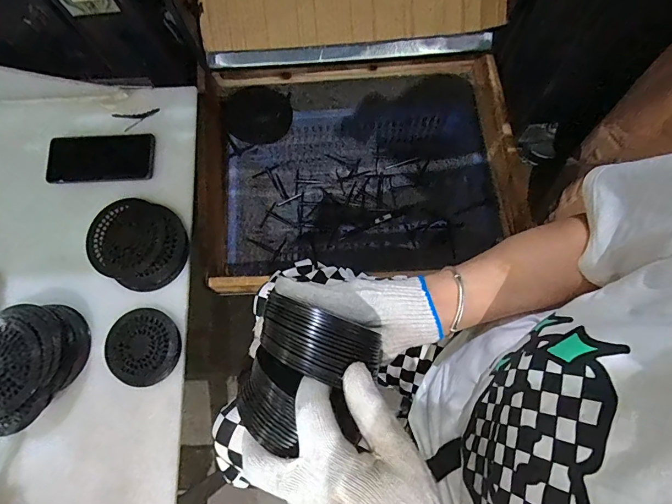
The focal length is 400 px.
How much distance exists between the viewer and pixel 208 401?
922 millimetres

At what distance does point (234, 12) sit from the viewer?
650mm

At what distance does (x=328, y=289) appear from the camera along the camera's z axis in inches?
14.08

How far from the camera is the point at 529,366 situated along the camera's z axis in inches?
10.72

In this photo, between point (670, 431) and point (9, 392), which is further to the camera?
point (9, 392)

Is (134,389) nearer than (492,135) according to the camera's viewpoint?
Yes

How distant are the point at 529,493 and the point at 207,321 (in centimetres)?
78.4

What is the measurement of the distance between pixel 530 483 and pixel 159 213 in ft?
1.798

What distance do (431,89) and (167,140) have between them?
53.8cm

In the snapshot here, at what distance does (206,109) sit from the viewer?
721 millimetres

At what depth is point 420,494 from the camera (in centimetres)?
24.7

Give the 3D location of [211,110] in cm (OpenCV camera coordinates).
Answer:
(-23.3, -26.4, 74.0)

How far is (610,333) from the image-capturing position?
0.758 ft

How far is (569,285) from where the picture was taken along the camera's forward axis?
1.215 feet

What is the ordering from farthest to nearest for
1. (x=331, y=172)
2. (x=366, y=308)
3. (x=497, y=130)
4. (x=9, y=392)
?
(x=331, y=172) > (x=497, y=130) > (x=9, y=392) > (x=366, y=308)

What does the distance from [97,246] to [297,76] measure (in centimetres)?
47.8

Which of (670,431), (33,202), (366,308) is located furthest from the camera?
(33,202)

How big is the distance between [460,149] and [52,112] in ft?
2.404

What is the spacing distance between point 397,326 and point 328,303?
6.4 cm

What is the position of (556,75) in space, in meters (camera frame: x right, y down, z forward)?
(0.463, -0.373, 0.836)

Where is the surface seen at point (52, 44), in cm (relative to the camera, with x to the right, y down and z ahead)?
(-42.9, -31.4, 60.0)

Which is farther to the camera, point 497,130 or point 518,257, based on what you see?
point 497,130

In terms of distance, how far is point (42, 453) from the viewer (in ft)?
1.706
